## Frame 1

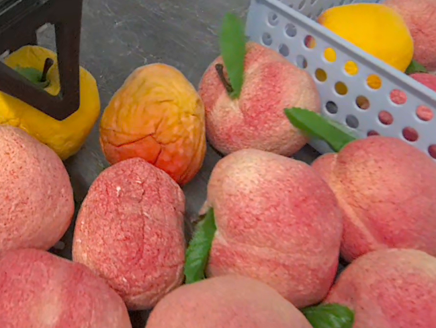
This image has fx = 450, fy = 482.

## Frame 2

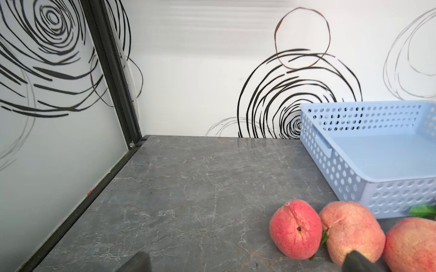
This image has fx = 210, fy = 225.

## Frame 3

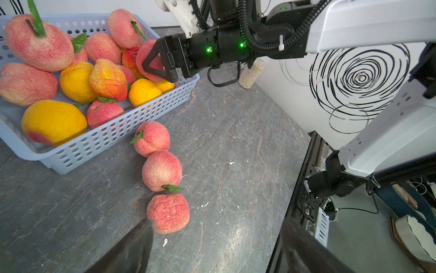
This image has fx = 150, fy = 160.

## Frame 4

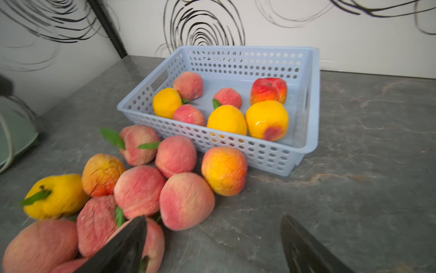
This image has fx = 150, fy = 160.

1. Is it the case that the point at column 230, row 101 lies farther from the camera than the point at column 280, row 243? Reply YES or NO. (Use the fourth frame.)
YES
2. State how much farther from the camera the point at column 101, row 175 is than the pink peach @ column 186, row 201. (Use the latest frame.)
~0.058 meters
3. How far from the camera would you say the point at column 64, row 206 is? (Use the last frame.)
~0.233 meters
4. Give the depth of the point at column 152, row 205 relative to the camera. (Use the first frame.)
~0.231 meters
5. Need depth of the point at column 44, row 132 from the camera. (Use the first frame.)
~0.250 meters
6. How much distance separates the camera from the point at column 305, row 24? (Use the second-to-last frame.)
~0.204 meters
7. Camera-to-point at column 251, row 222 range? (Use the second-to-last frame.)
~0.351 meters
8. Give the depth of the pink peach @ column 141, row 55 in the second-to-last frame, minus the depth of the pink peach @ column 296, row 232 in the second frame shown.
0.087 meters
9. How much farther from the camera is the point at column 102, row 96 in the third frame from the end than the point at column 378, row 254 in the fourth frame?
0.322 meters
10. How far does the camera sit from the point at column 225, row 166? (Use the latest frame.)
~0.202 meters
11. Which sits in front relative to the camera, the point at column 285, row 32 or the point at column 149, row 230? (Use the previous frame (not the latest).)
the point at column 149, row 230
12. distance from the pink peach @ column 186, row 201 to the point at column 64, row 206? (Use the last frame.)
~0.204 meters
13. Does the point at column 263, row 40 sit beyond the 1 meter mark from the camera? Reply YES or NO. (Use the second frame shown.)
NO
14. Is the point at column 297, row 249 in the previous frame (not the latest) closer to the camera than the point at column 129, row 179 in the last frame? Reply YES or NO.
YES
